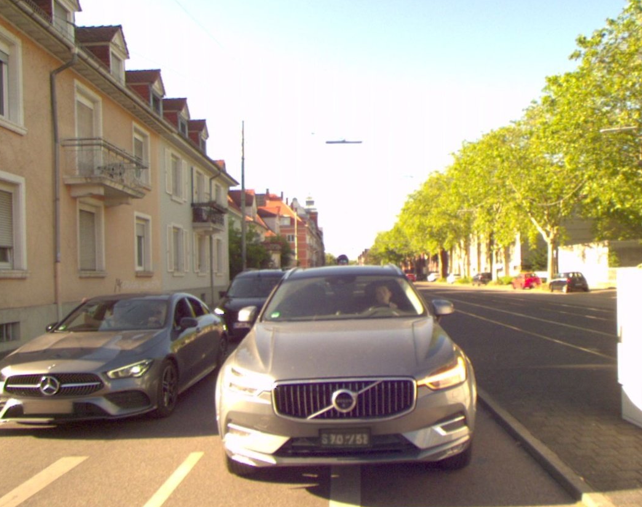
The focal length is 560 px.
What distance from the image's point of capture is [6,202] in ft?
41.6

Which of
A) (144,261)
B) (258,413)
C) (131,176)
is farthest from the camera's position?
(144,261)

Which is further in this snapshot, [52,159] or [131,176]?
[131,176]

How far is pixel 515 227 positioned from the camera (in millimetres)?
49161

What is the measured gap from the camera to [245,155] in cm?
3928

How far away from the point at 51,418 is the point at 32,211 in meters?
9.22

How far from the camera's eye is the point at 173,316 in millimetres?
7798

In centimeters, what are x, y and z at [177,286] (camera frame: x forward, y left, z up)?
(2423, 613, -146)

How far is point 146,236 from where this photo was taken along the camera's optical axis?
2120 cm

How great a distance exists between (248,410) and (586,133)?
30202mm

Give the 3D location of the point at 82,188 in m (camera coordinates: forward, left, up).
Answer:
(15.13, 6.29, 1.66)

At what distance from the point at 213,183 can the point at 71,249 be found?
54.2 feet

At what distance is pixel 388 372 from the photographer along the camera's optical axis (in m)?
3.88

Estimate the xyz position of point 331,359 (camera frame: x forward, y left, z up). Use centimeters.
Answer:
(415, -8, -80)

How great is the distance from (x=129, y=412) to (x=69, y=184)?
10.7 m

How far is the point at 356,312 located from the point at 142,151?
1649 cm

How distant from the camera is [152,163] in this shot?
2155cm

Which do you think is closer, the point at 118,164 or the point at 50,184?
the point at 50,184

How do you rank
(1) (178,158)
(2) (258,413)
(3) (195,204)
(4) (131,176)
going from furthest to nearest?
1. (3) (195,204)
2. (1) (178,158)
3. (4) (131,176)
4. (2) (258,413)

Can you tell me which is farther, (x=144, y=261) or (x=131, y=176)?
(x=144, y=261)

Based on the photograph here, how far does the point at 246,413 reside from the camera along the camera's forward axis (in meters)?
3.69

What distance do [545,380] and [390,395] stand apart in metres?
4.92

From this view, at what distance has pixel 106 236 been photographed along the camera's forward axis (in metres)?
17.3
